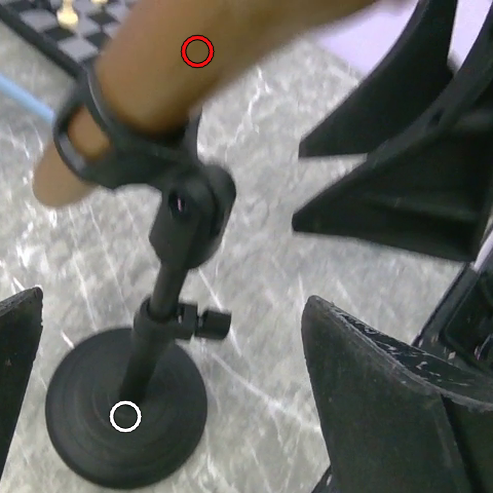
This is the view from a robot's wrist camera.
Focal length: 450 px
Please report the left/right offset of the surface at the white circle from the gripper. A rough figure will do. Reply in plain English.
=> Roughly 0.04 m to the left for the surface at the white circle.
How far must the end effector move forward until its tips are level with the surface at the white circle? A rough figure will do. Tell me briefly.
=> The surface at the white circle: 0.02 m.
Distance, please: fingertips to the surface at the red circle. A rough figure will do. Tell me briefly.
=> Around 0.08 m to the surface at the red circle.
